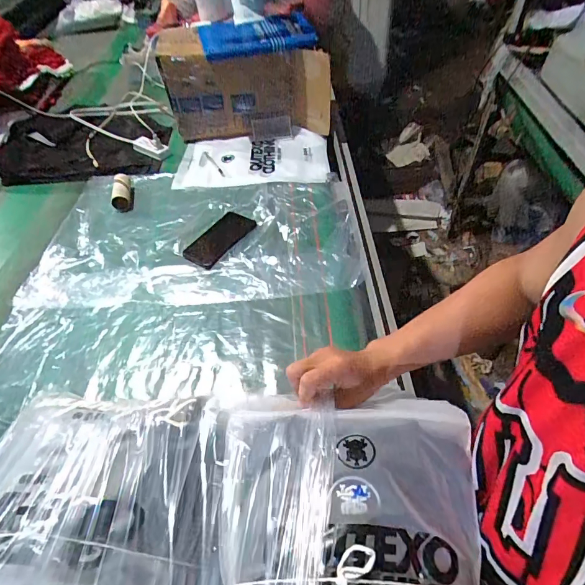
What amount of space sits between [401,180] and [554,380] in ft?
8.161

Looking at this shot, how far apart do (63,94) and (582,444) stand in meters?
1.865

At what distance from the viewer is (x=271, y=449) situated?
0.371 m

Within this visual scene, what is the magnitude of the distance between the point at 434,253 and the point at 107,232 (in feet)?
5.508

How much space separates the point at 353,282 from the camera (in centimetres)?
75.0

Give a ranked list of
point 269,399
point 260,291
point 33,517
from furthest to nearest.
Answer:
point 260,291 > point 269,399 > point 33,517

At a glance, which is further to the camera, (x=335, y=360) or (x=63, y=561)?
(x=335, y=360)

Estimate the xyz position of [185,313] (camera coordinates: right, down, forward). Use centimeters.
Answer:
(-19.9, 3.9, 72.6)

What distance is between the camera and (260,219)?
87.3cm

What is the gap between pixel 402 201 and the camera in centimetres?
232.4

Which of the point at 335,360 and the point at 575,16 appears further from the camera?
the point at 575,16

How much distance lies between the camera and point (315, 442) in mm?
372

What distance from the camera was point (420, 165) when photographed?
8.515ft

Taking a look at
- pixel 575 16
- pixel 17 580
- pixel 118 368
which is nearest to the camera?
pixel 17 580

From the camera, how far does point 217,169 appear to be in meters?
1.029

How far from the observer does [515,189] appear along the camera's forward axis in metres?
1.694

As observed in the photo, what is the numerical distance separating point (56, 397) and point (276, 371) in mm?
303

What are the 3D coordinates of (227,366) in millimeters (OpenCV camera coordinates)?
(-109, 123, 649)

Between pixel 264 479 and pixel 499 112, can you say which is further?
pixel 499 112

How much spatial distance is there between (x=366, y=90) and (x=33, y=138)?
137.1cm

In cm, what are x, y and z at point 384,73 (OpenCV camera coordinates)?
(44.2, -104.9, 185.8)

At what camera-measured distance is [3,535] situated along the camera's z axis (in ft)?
1.083

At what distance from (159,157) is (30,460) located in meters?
0.882
